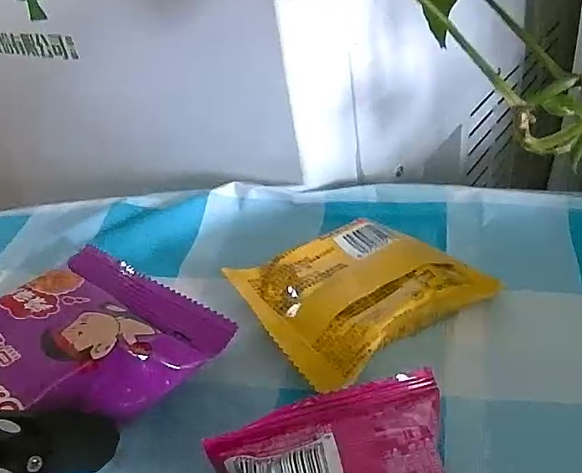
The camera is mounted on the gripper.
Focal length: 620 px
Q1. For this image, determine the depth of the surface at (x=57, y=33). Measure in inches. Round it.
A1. 13

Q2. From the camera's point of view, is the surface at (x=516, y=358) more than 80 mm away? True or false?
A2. True.

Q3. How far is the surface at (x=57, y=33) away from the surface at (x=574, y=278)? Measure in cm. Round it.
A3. 30

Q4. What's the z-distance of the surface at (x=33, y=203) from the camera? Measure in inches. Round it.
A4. 21

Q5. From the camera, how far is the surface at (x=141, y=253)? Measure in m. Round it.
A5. 0.28

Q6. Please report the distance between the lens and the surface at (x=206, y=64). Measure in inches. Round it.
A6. 11

